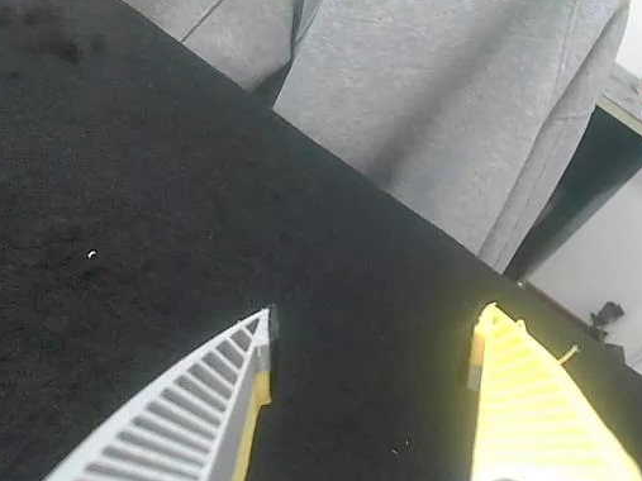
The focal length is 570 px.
- what is distance of the spot at pixel (x=276, y=156) to the camera
I need it in inches. Digits only.
= 16.9
- I want to know how far the spot at pixel (x=364, y=323) is from the spot at pixel (x=93, y=415). I need it in inches. Digits only.
= 6.5
- What's the distance to the spot at pixel (x=96, y=39) from the camera position? I need it in inches. Digits only.
= 16.7
